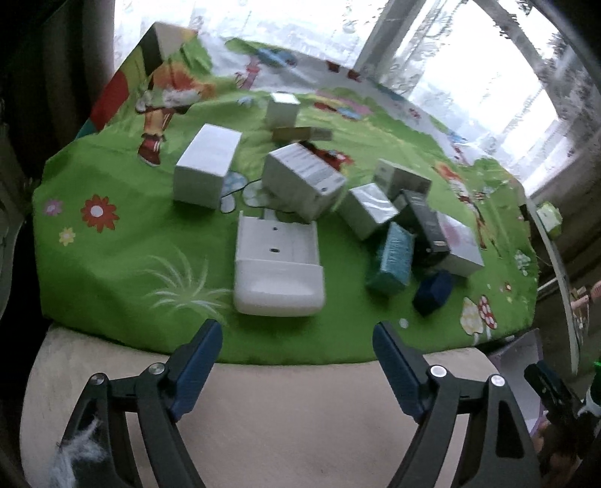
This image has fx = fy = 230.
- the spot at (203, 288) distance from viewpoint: 152 millimetres
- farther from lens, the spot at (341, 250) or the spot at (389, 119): the spot at (389, 119)
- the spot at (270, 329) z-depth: 157 millimetres
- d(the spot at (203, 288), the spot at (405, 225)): 206 millimetres
